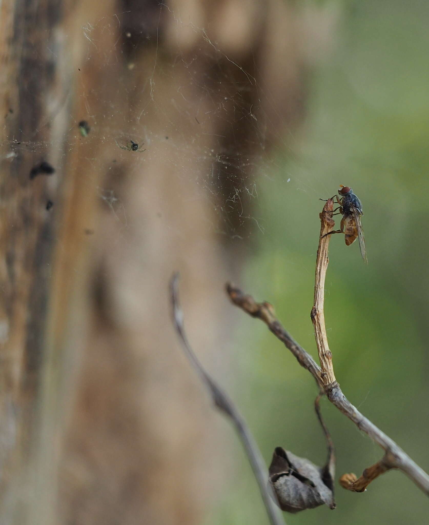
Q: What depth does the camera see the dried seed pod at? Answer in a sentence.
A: From the viewpoint of this photo, the dried seed pod is 56 millimetres away.
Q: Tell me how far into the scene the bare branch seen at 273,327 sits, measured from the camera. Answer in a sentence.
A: The scene depth at the bare branch seen at 273,327 is 57 millimetres.
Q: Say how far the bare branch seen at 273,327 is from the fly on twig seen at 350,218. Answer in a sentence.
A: The bare branch seen at 273,327 and the fly on twig seen at 350,218 are 19 millimetres apart.
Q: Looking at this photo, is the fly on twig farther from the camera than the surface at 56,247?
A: nope
